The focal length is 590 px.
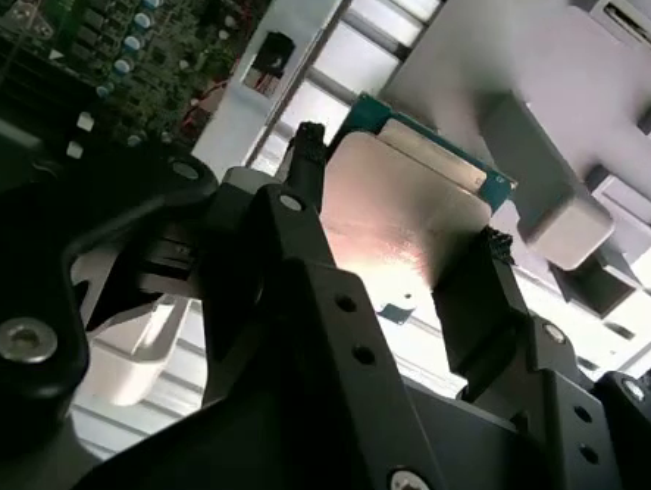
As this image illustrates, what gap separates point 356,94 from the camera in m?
0.36

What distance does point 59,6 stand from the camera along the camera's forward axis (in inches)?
12.43

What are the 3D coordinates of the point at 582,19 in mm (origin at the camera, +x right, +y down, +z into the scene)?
(145, -126, 321)

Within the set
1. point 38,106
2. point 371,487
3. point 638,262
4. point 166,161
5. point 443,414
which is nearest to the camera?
point 371,487

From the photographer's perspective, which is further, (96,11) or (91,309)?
(96,11)

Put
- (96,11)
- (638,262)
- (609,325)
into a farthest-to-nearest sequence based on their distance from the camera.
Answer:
(609,325)
(638,262)
(96,11)

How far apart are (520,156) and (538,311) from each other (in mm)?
186

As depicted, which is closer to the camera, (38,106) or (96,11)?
(96,11)

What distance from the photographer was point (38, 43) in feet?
1.07

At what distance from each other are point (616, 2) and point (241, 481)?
0.32 meters

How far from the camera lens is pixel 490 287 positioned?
134mm

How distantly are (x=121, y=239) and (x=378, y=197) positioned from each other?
0.216ft

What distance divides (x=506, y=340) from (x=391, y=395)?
59 millimetres

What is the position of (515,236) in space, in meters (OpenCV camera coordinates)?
(0.130, -0.006, 0.396)

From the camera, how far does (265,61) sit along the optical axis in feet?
0.59

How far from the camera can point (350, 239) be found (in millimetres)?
146

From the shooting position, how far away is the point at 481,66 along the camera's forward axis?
1.108ft

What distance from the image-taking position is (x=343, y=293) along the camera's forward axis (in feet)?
0.29

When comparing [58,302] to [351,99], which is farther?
[351,99]

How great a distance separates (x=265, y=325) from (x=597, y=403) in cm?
5.7

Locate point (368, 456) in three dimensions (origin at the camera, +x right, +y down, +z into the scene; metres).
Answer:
(0.005, 0.023, 0.063)

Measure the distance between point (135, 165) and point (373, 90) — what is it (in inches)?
10.70

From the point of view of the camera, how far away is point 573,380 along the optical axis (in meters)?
0.10
